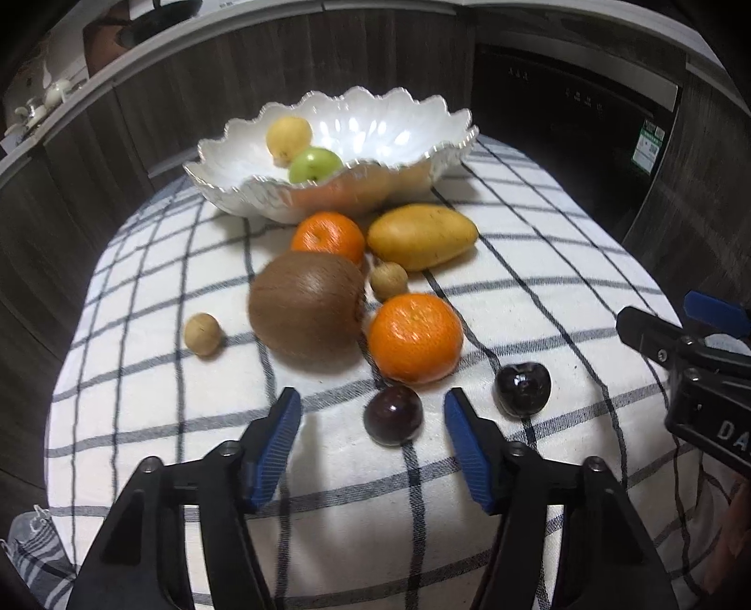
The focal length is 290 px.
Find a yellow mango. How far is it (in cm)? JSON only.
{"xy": [423, 235], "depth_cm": 17.0}
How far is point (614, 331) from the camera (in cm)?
15.4
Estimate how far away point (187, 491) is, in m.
0.059
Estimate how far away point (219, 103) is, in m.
0.518
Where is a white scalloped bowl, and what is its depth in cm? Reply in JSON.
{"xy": [399, 127], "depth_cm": 30.1}
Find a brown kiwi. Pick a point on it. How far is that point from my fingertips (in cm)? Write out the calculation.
Where the fingertips would meet: at (371, 394), depth ≈ 13.1 cm
Brown kiwi: at (308, 305), depth ≈ 12.5 cm
Forward = object depth − fingertip depth = 12.5 − 13.1 = -0.6 cm
Right of the fingertips ≈ -2.8 cm
Down from the fingertips ≈ -4.1 cm
Total distance = √(forward² + right² + down²) = √((-0.6)² + (-2.8)² + (-4.1)²) = 5.0 cm
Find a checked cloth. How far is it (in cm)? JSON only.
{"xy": [141, 423], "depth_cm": 13.1}
